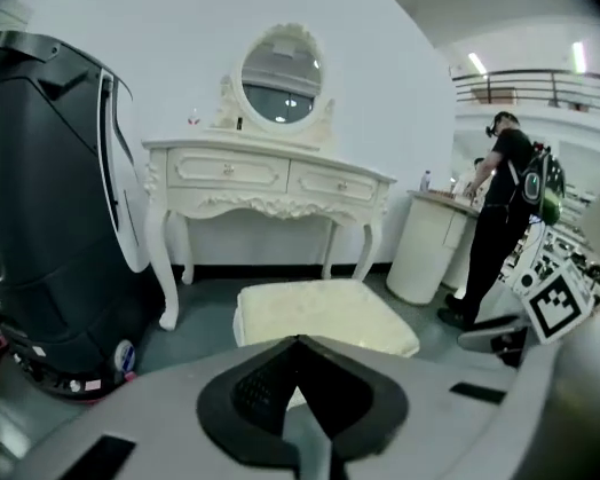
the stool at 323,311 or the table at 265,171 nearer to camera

stool

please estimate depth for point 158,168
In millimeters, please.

425

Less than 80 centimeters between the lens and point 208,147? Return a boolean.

True

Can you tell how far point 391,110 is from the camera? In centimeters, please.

100.9

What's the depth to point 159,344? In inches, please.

20.0

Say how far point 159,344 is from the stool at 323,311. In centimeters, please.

70.0

